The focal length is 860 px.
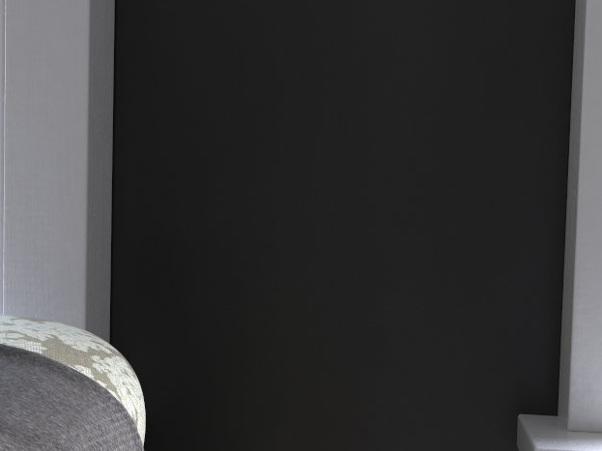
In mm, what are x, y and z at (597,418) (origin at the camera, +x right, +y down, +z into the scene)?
(536, 349, 1536)

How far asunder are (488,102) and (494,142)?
0.08 meters

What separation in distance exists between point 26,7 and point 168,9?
0.94 feet

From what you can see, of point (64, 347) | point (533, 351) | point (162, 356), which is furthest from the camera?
point (162, 356)

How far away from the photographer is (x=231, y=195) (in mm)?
1797

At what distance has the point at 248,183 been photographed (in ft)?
5.88

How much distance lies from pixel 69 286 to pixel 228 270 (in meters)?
0.33

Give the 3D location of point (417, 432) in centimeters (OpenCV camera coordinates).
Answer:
(24, 42, 172)

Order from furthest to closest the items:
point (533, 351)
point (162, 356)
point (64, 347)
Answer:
1. point (162, 356)
2. point (533, 351)
3. point (64, 347)

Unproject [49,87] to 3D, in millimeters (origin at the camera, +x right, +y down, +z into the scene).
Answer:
(-499, -273, 1718)

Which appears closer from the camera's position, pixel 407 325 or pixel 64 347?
pixel 64 347

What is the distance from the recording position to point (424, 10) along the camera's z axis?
68.7 inches

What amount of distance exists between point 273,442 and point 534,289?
618 mm

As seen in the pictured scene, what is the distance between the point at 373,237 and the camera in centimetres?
175

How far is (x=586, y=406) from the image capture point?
154cm

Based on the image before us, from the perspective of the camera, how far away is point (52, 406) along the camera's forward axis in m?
0.74

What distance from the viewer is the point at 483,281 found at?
171 centimetres

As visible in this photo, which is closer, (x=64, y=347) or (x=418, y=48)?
(x=64, y=347)

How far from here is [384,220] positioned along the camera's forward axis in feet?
5.72

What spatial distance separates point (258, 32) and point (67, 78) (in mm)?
399

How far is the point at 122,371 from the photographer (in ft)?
3.06

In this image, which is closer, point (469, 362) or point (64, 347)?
point (64, 347)

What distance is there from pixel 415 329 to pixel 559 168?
1.39ft
